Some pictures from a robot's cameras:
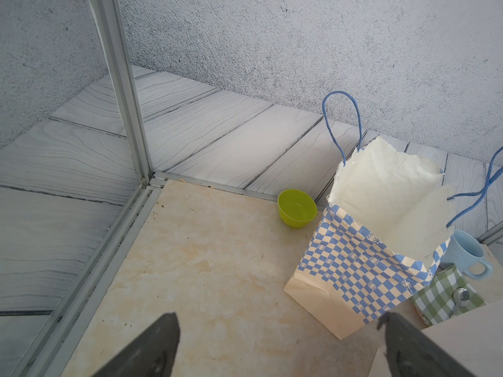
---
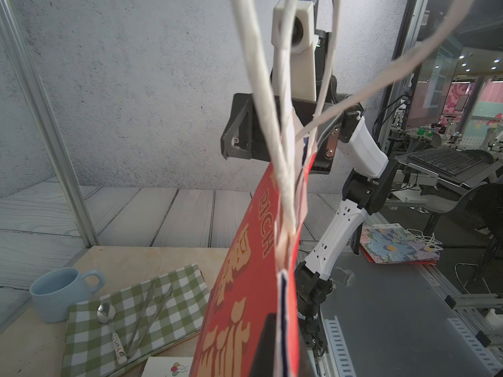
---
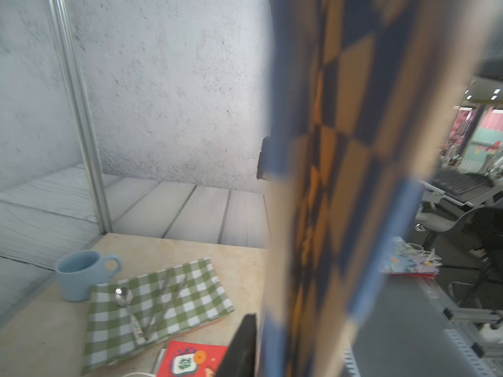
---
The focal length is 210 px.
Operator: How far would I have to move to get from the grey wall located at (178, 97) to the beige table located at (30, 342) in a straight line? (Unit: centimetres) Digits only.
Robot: 64.9
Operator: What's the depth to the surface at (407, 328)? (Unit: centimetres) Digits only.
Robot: 55.9
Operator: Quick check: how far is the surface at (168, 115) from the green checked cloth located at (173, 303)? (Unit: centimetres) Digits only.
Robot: 52.6
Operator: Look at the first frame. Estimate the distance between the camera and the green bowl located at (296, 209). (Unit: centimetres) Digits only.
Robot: 58.5
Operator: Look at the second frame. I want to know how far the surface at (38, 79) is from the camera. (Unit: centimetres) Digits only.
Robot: 63.7
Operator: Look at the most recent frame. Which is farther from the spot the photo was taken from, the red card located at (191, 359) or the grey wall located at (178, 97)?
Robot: grey wall
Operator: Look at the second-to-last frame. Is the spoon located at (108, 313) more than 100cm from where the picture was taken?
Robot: No
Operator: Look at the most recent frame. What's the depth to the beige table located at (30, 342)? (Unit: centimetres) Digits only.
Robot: 47.8
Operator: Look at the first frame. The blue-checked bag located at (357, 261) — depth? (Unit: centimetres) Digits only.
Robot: 28.6
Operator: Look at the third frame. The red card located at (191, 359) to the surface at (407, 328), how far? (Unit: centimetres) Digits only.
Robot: 60.3
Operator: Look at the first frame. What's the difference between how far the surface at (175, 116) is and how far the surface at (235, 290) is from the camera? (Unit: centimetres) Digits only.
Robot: 8.1
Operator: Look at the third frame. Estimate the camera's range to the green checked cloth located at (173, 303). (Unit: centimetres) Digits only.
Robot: 57.4
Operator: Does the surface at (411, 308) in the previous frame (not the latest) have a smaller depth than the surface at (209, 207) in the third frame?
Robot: Yes
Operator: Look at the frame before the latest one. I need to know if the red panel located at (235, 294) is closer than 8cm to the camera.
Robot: No
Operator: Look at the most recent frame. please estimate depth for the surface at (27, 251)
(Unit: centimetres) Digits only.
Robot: 59.6
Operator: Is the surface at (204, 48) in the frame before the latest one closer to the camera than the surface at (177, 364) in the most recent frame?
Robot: No
